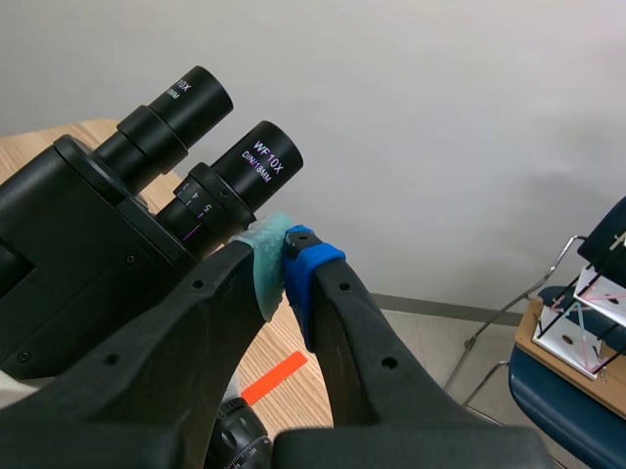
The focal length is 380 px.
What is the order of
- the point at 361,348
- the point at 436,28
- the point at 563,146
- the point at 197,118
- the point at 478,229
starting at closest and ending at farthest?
the point at 361,348 < the point at 197,118 < the point at 436,28 < the point at 563,146 < the point at 478,229

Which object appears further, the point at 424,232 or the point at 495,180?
the point at 424,232

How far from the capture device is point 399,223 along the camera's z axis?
124.9 centimetres

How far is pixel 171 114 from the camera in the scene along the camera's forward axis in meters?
0.16

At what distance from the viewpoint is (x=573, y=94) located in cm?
93.8

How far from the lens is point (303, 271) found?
0.332ft

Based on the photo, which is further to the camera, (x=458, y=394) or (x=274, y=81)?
(x=458, y=394)

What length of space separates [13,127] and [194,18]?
58.9cm

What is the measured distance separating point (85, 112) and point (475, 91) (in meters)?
0.98

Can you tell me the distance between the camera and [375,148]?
1.05 meters

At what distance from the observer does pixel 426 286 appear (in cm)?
149.5

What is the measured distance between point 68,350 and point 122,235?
0.05 meters

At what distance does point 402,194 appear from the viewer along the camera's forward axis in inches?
45.89

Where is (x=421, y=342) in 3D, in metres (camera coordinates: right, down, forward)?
(0.412, 0.446, 1.547)

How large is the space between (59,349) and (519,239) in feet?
4.51

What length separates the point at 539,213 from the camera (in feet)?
3.93

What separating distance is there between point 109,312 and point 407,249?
4.129ft

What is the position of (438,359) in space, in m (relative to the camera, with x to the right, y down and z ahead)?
(0.472, 0.501, 1.505)

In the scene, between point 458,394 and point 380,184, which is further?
point 458,394

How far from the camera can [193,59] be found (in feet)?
2.90

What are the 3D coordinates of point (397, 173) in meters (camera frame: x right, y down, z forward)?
(0.226, -0.171, 1.107)

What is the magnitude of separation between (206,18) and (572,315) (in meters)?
1.17

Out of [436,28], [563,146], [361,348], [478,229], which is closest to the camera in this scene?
[361,348]
